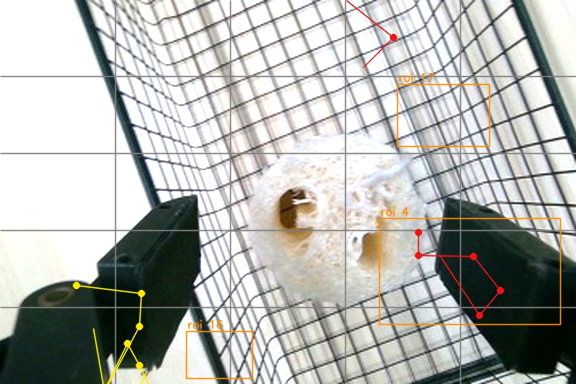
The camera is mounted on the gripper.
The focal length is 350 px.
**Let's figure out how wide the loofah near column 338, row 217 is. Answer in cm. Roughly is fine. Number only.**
6

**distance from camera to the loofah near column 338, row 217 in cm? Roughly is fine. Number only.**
12

